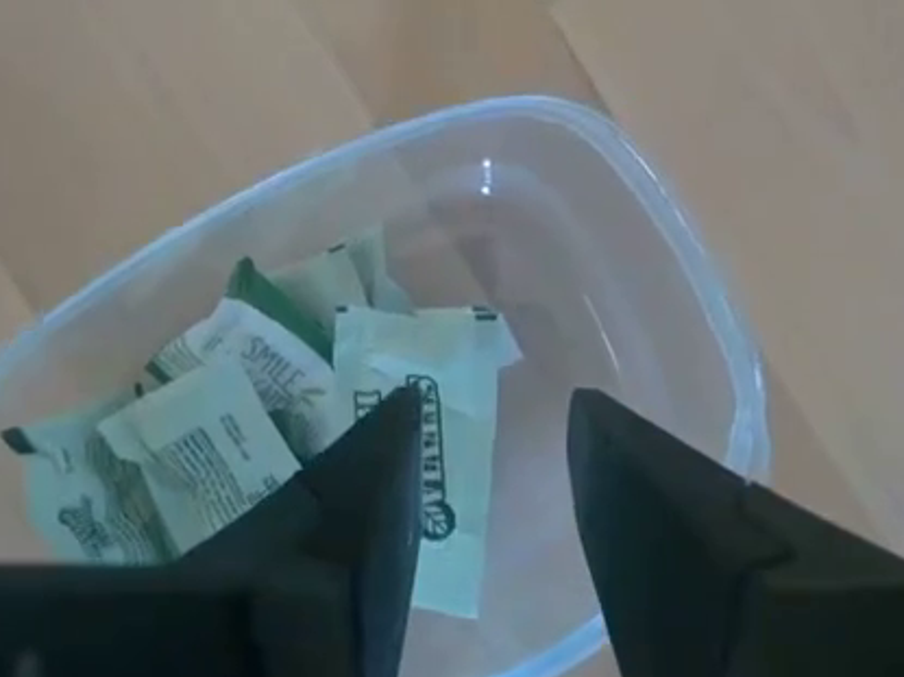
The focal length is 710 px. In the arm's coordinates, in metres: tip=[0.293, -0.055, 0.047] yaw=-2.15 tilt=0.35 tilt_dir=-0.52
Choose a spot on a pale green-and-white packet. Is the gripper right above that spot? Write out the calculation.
Pale green-and-white packet: pixel (438, 349)
Spot straight below the gripper: (483, 396)
Gap right in the picture ≈ -0.009 m
Gap up in the picture ≈ 0.010 m
Picture right, in the arm's axes = (cos(yaw), sin(yaw)) = (cos(-2.15), sin(-2.15)) = (-0.547, -0.837)
Picture up, in the arm's axes = (-sin(yaw), cos(yaw)) = (0.837, -0.547)
Move = gap right × picture right + gap up × picture up = -0.009 × (-0.547, -0.837) + 0.010 × (0.837, -0.547) = (0.013, 0.002) m
Target = tip + move = (0.293, -0.055) + (0.013, 0.002) = (0.306, -0.053) m
Length of the move = √(0.013² + 0.002²) = 0.013 m
Lined up (within 0.02 m)? 0.013 < 0.02, so yes
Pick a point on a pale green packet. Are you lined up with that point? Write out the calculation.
Pale green packet: pixel (197, 432)
Spot straight below the gripper: (483, 396)
Gap right in the picture ≈ -0.057 m
Gap up in the picture ≈ -0.008 m
Picture right, in the arm's axes = (cos(yaw), sin(yaw)) = (cos(-2.15), sin(-2.15)) = (-0.547, -0.837)
Picture up, in the arm's axes = (-sin(yaw), cos(yaw)) = (0.837, -0.547)
Move = gap right × picture right + gap up × picture up = -0.057 × (-0.547, -0.837) + (-0.008) × (0.837, -0.547) = (0.024, 0.052) m
Target = tip + move = (0.293, -0.055) + (0.024, 0.052) = (0.317, -0.003) m
Length of the move = √(0.024² + 0.052²) = 0.057 m
Lined up (within 0.02 m)? 0.057 ≥ 0.02, so no
